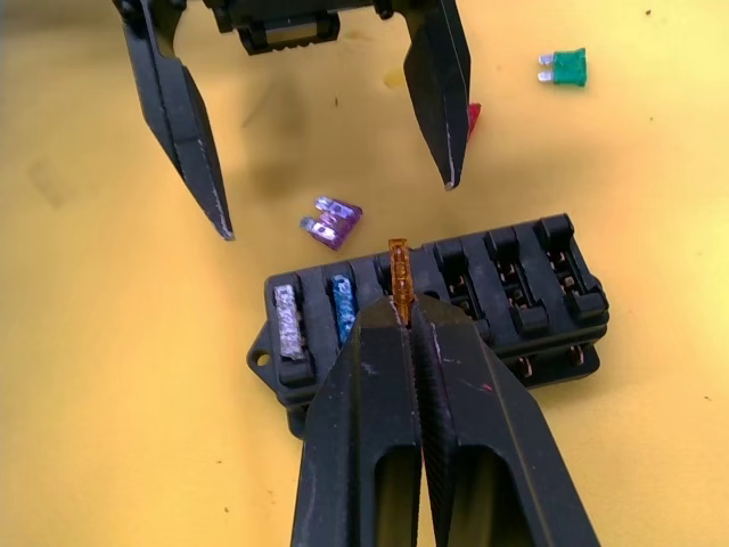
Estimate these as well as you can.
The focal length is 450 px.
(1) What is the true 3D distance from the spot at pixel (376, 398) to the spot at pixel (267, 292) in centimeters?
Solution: roughly 7.2 centimeters
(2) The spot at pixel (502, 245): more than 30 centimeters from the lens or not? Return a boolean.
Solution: false
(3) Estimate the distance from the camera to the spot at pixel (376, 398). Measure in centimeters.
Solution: roughly 6.4 centimeters
